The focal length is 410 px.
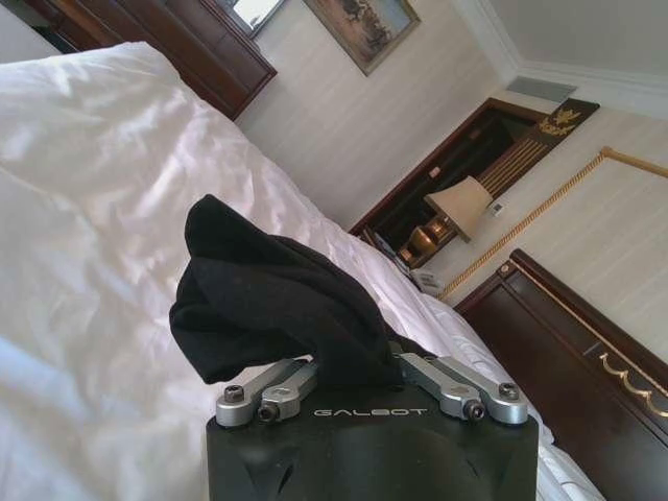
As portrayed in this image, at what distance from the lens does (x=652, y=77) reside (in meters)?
2.496

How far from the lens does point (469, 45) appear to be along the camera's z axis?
11.375 feet

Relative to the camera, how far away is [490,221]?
2817mm

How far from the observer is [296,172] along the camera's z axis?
367.7 centimetres

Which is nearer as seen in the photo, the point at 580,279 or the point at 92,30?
the point at 92,30

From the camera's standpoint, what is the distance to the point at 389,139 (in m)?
3.711

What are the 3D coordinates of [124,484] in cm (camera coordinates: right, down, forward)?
(-15.1, 16.4, 29.2)

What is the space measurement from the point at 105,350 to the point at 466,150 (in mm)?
3821

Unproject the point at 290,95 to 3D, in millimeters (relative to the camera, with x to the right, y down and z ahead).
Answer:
(-368, -1313, 3363)

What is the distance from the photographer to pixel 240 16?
2.985 meters

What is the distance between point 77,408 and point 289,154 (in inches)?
135.30

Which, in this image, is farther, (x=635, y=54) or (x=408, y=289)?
(x=635, y=54)

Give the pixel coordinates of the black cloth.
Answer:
[271, 297]

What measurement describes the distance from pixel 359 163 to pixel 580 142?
177.0cm

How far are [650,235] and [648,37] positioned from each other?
1184 mm

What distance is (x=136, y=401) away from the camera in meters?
0.353

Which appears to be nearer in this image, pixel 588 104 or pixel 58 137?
pixel 58 137

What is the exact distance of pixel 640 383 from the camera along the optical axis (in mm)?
1658
